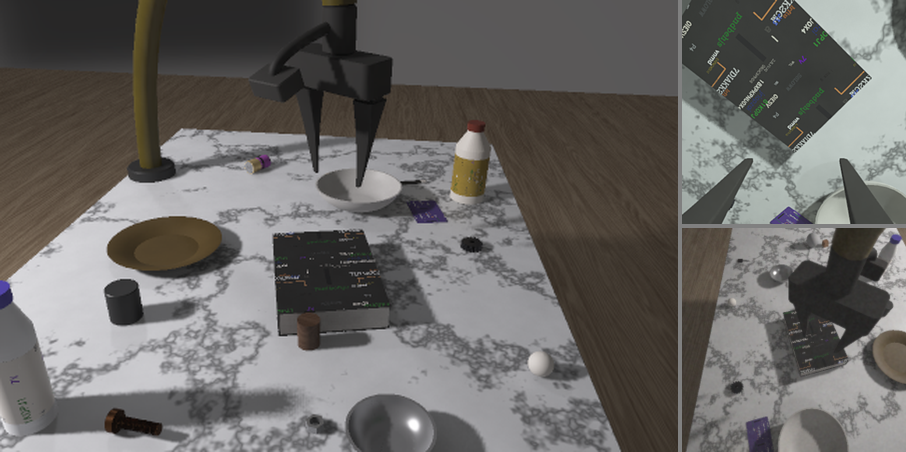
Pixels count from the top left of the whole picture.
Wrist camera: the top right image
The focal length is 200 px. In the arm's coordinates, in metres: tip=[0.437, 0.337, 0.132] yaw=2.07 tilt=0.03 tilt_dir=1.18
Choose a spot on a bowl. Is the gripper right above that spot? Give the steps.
Bowl: pixel (883, 195)
Spot straight below the gripper: (802, 116)
Error right in the picture ≈ 0.127 m
Error up in the picture ≈ -0.151 m
Picture right, in the arm's axes = (cos(yaw), sin(yaw)) = (cos(2.07), sin(2.07)) = (-0.479, 0.878)
Picture up, in the arm's axes = (-sin(yaw), cos(yaw)) = (-0.878, -0.479)
Move = error right × picture right + error up × picture up = 0.127 × (-0.479, 0.878) + (-0.151) × (-0.878, -0.479) = (0.072, 0.184) m
Target = tip + move = (0.437, 0.337) + (0.072, 0.184) = (0.509, 0.521) m
Distance to move = √(0.072² + 0.184²) = 0.198 m
Lined up (within 0.02 m)? 0.198 ≥ 0.02, so no
